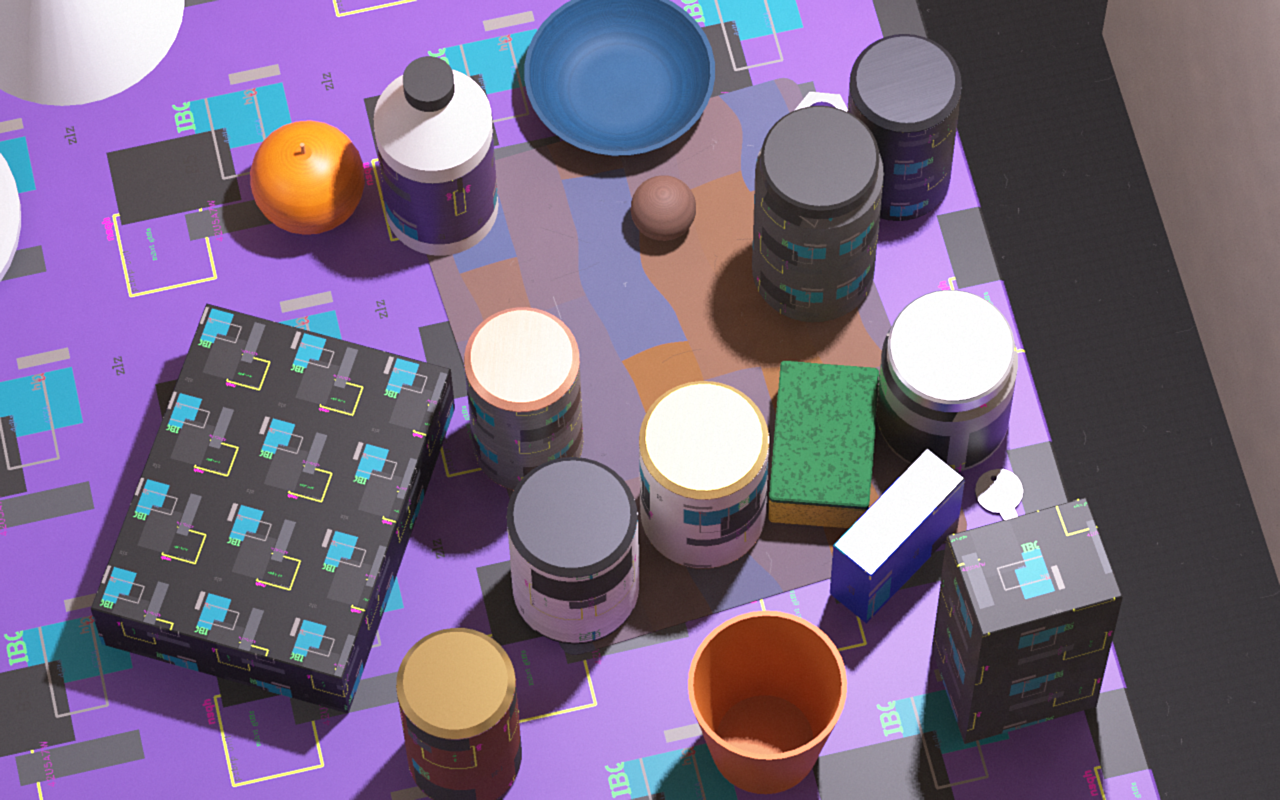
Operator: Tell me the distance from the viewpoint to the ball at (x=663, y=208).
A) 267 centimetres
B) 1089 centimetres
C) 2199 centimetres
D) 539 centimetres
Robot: A)
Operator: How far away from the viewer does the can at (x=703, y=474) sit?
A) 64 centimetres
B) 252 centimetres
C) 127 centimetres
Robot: B)
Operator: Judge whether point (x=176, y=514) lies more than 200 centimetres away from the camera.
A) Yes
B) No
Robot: A)
